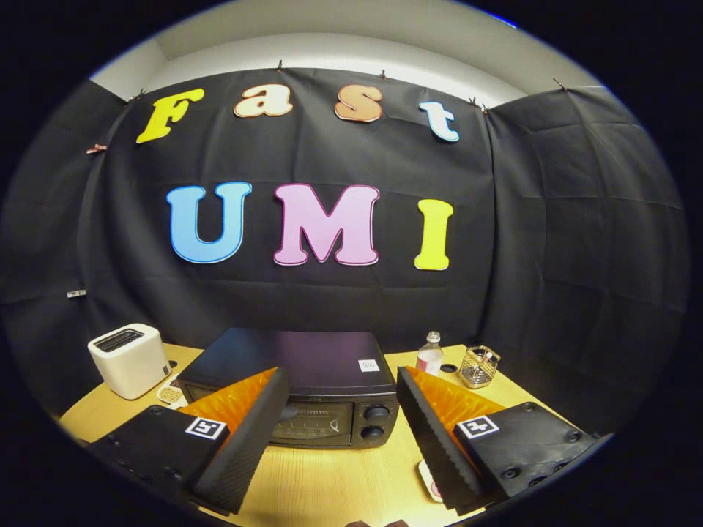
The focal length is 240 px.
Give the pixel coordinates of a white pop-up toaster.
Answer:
(128, 359)

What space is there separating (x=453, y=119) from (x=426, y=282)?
0.936 metres

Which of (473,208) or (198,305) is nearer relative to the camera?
(198,305)

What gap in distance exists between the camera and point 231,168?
0.712 meters

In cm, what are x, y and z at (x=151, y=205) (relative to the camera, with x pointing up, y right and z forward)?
(26.5, -74.7, 64.1)

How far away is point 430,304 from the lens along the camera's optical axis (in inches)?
35.70

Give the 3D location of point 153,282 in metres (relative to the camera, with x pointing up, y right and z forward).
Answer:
(-0.069, -0.720, 0.652)

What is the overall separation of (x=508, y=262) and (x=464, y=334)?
0.431m

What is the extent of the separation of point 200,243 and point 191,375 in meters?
0.595

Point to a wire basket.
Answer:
(479,366)

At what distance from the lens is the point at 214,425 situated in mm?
58

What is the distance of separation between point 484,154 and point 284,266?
3.679 feet

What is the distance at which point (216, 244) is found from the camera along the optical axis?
716 mm

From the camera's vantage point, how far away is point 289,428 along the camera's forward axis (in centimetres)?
26.3

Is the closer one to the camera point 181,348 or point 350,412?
point 350,412

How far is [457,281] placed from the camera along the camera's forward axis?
3.063ft

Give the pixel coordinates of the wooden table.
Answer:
[321, 476]

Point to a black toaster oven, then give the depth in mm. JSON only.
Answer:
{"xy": [305, 366], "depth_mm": 323}

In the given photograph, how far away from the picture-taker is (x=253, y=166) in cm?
73.0

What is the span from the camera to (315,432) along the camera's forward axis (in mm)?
267

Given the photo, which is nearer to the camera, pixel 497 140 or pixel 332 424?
pixel 332 424

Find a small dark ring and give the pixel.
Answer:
(448, 367)
